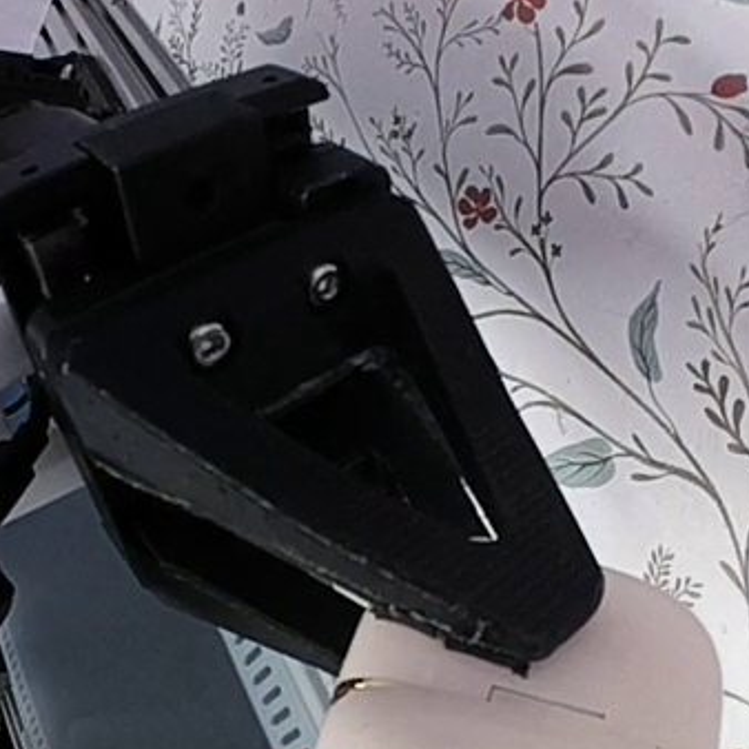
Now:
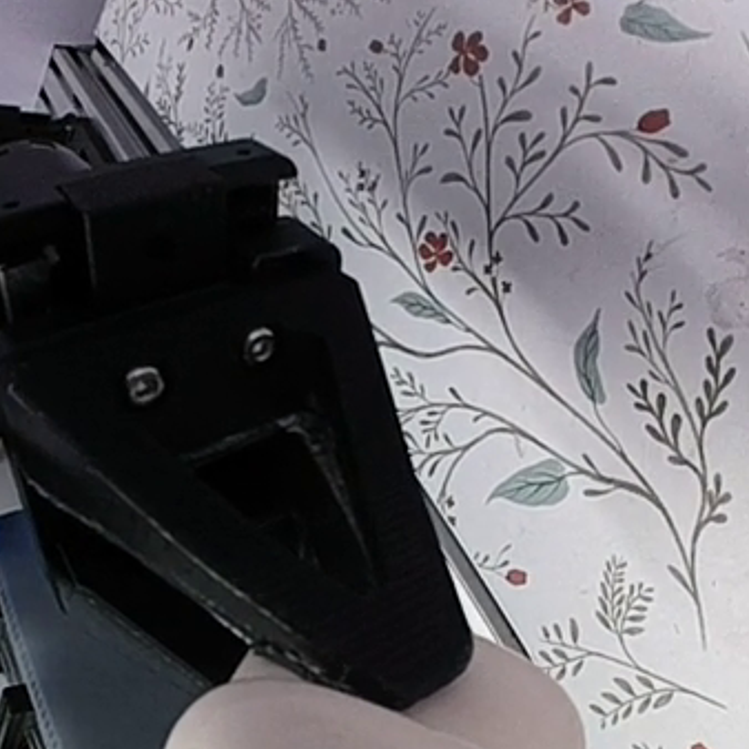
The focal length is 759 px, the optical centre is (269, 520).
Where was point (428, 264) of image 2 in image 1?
[468, 221]
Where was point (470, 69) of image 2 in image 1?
[525, 17]
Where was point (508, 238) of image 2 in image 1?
[560, 198]
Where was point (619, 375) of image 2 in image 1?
[678, 353]
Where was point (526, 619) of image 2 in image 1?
hidden
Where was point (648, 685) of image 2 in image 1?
hidden
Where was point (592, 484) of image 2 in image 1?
[642, 467]
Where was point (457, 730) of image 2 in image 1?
moved
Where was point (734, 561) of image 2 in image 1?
out of view
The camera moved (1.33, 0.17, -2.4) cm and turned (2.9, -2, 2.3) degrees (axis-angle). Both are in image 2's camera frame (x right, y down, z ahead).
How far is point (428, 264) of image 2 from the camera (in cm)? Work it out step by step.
Same point in image 1: (468, 221)
Lens distortion: too large to triangulate
Depth ~ 26.5 cm
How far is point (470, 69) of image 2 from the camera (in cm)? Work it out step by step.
Same point in image 1: (525, 17)
Lens distortion: too large to triangulate
Depth ~ 23.4 cm
